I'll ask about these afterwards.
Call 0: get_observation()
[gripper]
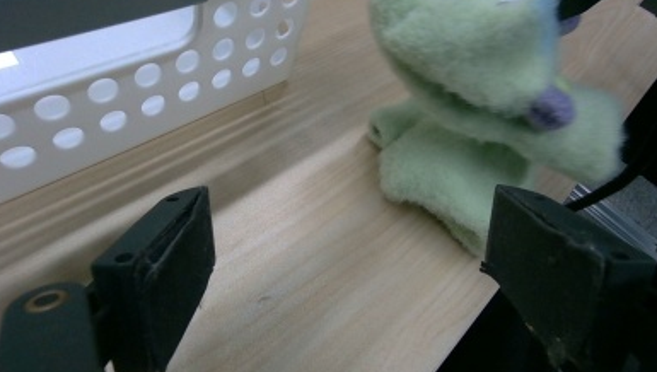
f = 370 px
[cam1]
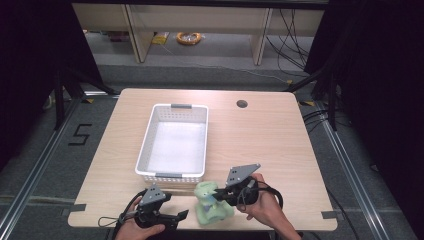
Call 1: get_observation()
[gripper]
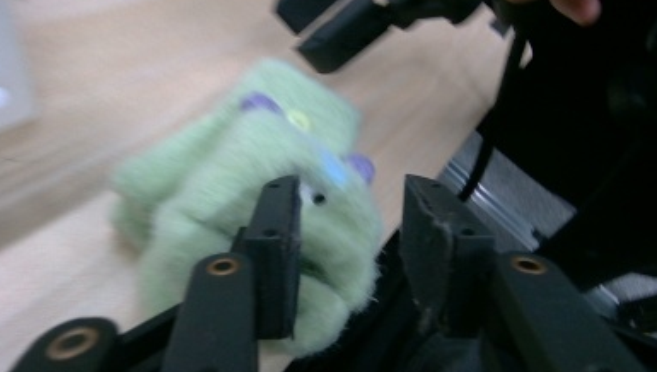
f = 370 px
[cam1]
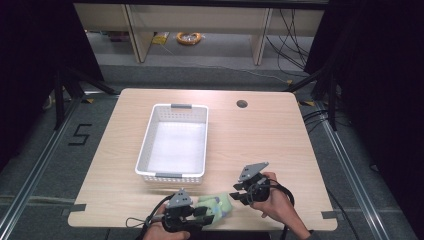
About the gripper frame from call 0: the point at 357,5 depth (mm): 247
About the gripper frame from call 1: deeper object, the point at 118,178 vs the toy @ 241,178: point at 118,178
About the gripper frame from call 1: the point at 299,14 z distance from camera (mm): 184
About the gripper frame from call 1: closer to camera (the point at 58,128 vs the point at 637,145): point at 58,128
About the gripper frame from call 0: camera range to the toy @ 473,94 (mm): 125
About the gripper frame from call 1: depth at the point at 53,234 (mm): 130
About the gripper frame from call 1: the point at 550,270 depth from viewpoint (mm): 67
